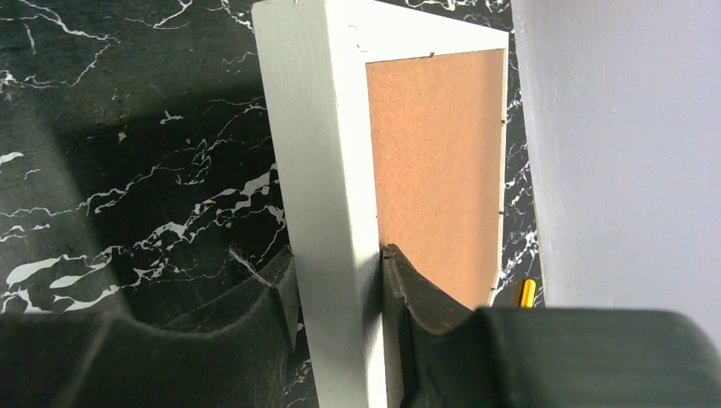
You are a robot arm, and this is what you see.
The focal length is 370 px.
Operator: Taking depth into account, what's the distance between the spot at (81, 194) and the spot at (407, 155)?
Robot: Roughly 21.4 centimetres.
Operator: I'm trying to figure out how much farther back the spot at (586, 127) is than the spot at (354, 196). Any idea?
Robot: Roughly 50.4 centimetres.
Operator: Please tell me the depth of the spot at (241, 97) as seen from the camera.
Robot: Roughly 30.3 centimetres.
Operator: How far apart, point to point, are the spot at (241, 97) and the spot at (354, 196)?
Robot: Roughly 22.9 centimetres.
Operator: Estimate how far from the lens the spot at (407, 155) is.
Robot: Roughly 16.2 centimetres.
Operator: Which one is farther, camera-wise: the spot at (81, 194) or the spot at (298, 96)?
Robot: The spot at (81, 194).
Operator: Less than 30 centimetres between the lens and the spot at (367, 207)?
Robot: Yep.
